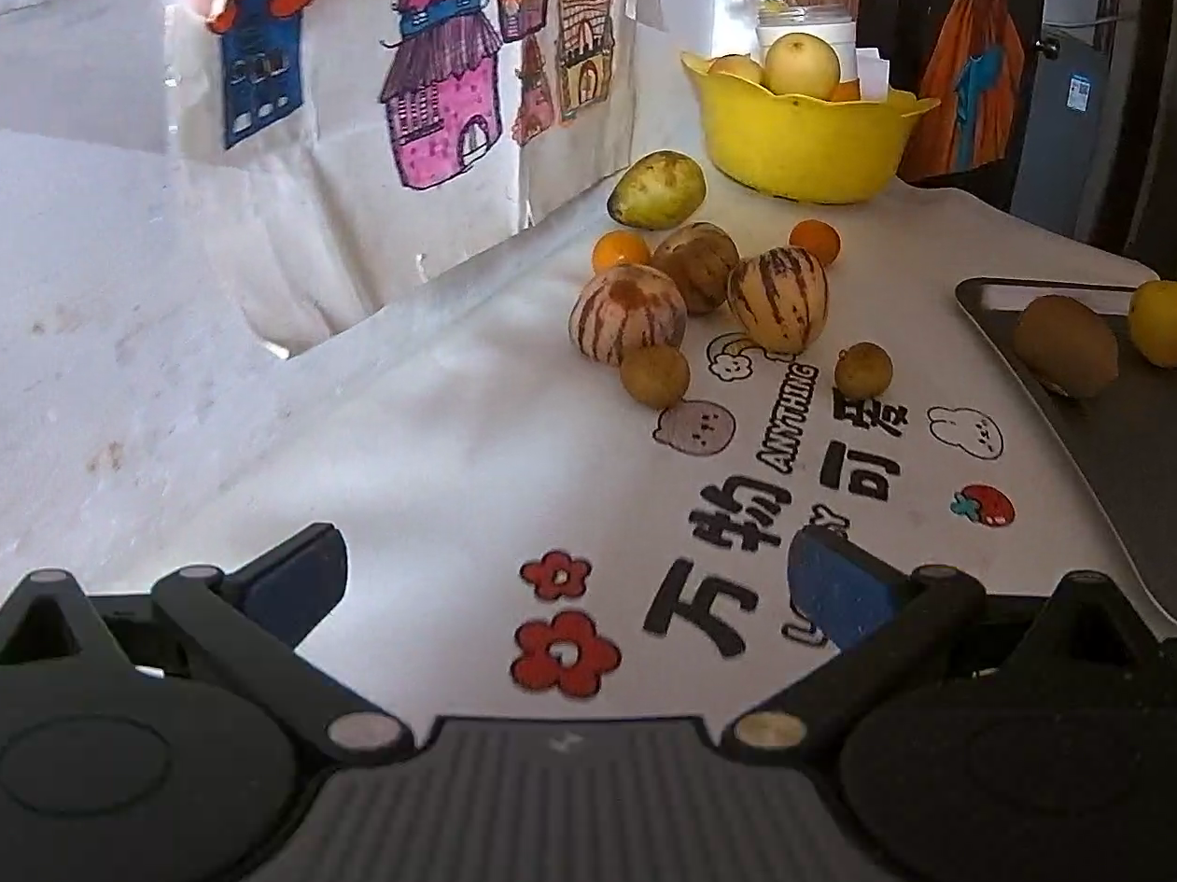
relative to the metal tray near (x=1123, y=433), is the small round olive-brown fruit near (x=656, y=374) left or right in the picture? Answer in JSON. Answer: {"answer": "left"}
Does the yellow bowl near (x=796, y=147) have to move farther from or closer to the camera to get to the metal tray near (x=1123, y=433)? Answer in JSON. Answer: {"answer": "closer"}
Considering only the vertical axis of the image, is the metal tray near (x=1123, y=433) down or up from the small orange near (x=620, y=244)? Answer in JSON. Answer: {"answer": "down"}
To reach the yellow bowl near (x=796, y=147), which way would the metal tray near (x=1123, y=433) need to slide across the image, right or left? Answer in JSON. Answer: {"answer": "left"}
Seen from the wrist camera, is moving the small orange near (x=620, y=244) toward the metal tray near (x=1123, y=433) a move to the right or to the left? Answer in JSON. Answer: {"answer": "right"}
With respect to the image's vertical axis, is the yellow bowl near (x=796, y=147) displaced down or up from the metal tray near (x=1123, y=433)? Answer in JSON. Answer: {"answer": "up"}
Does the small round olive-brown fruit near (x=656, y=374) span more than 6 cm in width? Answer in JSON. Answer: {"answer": false}
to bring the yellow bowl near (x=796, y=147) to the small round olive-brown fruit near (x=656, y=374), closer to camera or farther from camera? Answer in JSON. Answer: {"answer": "closer"}
